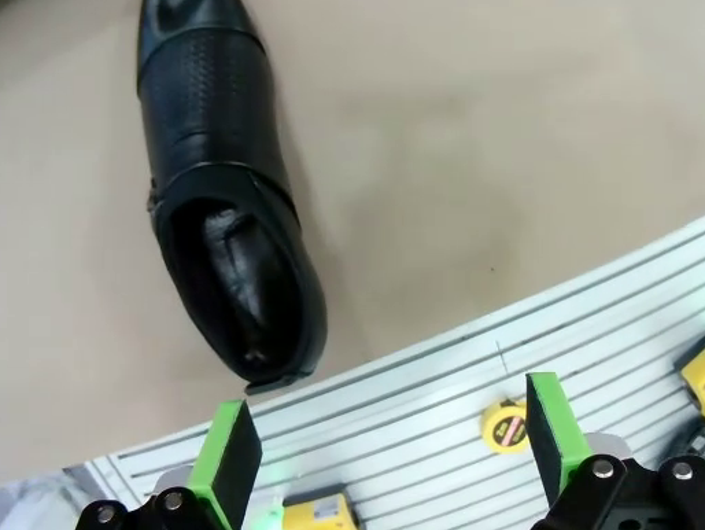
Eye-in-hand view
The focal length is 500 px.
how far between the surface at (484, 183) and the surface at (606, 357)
around 0.308 metres
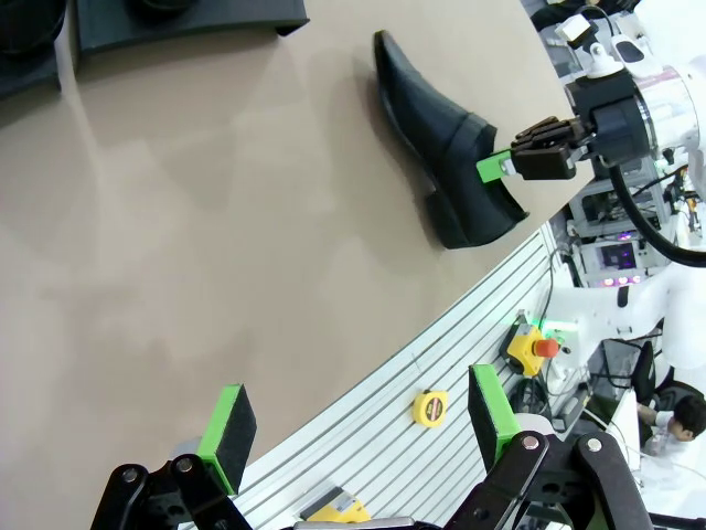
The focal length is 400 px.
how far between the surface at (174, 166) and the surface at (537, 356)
around 0.690 metres
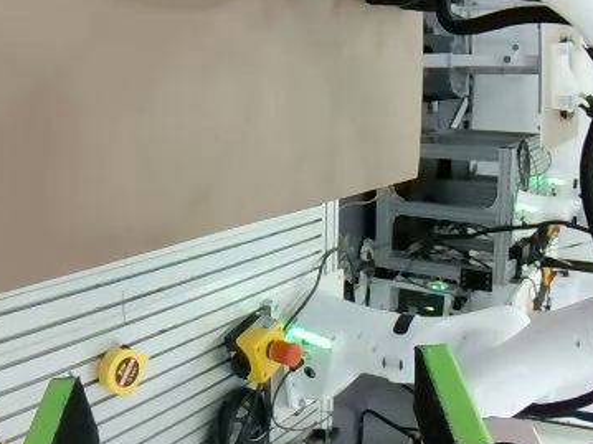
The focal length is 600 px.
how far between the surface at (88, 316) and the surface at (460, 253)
around 2.527 metres
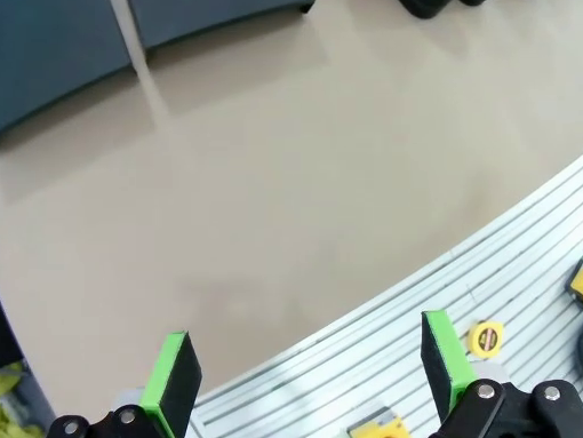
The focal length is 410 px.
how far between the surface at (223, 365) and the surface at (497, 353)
around 0.453 metres
